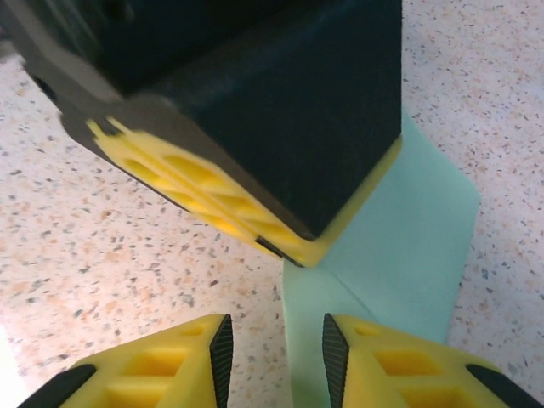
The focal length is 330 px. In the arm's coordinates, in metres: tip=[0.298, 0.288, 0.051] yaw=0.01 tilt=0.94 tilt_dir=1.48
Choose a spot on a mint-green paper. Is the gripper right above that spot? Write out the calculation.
Mint-green paper: pixel (392, 272)
Spot straight below the gripper: (263, 344)
Offset right in the image ≈ 0.058 m
Offset up in the image ≈ 0.030 m
Image right, in the arm's axes = (cos(yaw), sin(yaw)) = (cos(0.01), sin(0.01)) = (1.000, 0.010)
Image up, in the arm's axes = (-sin(yaw), cos(yaw)) = (-0.010, 1.000)
Move = offset right · image right + offset up · image up = 0.058 · (1.000, 0.010) + 0.030 · (-0.010, 1.000) = (0.058, 0.031) m
Target = tip + move = (0.298, 0.288) + (0.058, 0.031) = (0.356, 0.319) m
Length of the move = √(0.058² + 0.031²) = 0.066 m
Lined up (within 0.02 m)? 0.066 ≥ 0.02, so no
